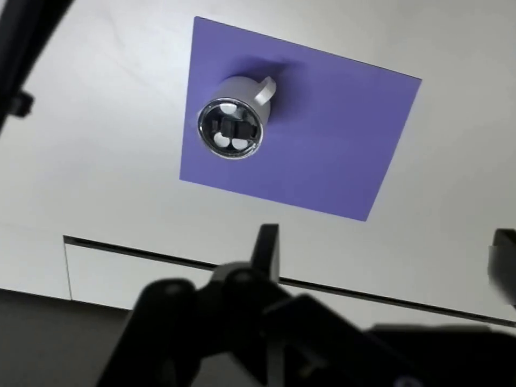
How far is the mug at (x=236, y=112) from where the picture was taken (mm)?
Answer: 511 millimetres
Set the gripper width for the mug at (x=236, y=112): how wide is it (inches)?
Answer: 3.1 inches
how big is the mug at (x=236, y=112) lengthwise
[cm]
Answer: 11.4 centimetres
